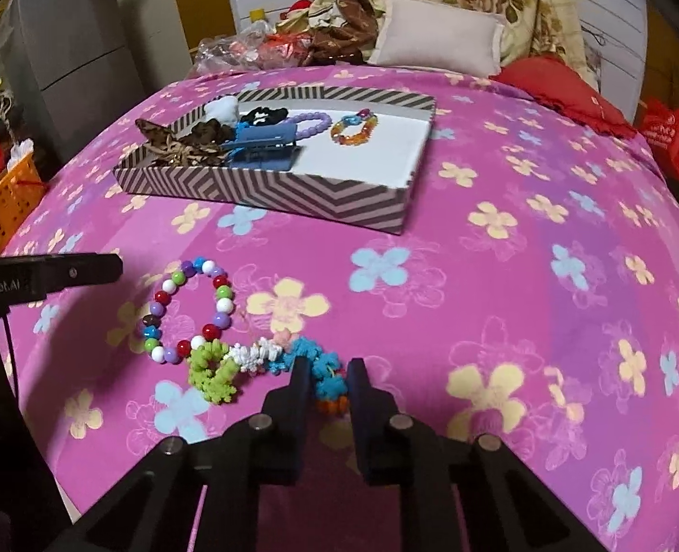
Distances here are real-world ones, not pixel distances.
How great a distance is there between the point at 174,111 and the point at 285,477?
2.366 feet

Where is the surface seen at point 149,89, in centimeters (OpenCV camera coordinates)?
(-117.7, -121.3, 126.0)

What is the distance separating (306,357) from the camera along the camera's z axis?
0.386ft

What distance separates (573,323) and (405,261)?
0.12m

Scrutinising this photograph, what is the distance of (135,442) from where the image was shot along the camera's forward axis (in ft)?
0.35

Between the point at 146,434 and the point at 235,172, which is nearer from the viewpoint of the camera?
the point at 146,434

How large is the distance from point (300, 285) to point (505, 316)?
0.397 ft

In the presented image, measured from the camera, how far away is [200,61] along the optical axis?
69.4cm

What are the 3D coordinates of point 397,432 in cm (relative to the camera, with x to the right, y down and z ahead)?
(1.6, 4.2, 7.0)

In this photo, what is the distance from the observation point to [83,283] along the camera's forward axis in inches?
4.60

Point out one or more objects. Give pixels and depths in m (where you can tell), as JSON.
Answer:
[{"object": "fuzzy bracelet", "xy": [262, 358]}, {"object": "striped tray", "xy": [267, 192], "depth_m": 0.198}]

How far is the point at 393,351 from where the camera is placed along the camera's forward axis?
13.8 centimetres

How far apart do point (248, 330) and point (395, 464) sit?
4.36 inches

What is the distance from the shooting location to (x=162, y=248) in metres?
0.20

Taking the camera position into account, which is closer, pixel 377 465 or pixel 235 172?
pixel 377 465

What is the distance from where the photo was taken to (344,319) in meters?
0.15

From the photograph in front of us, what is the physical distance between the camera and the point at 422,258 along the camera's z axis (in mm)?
175

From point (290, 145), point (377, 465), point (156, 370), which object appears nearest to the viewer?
point (377, 465)
